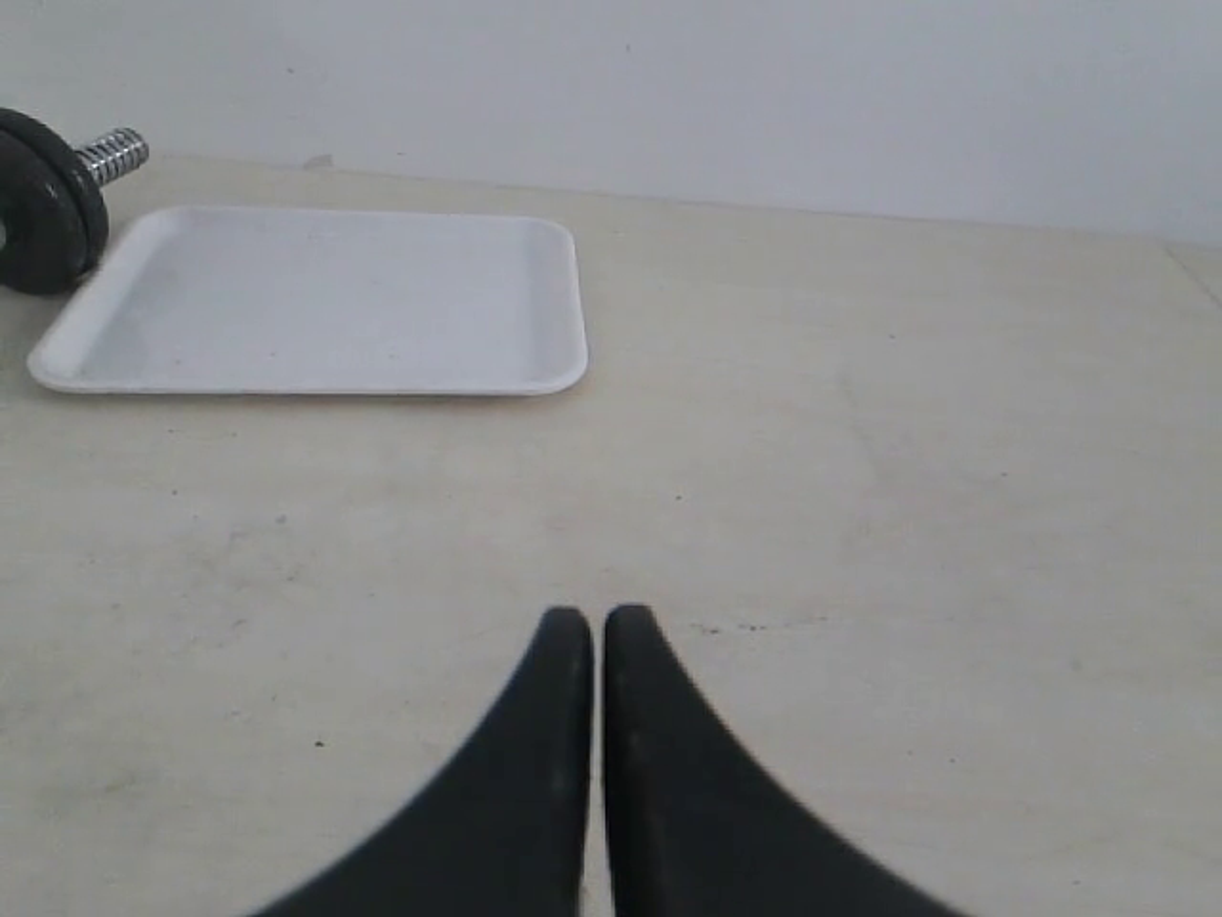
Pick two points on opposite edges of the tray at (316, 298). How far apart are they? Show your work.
Actual size ≈ 26.5 cm
Edges: (69, 300), (581, 300)
Apparent size = 581 - 69 = 512 px
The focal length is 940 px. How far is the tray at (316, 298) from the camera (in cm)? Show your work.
Depth = focal length · actual size / apparent size = 940 · 26.5 / 512 = 48.7 cm
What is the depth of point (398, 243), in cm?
58.7
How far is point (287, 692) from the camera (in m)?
0.312
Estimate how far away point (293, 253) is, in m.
0.567
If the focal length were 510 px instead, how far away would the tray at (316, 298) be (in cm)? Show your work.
Depth = focal length · actual size / apparent size = 510 · 26.5 / 512 = 26.4 cm
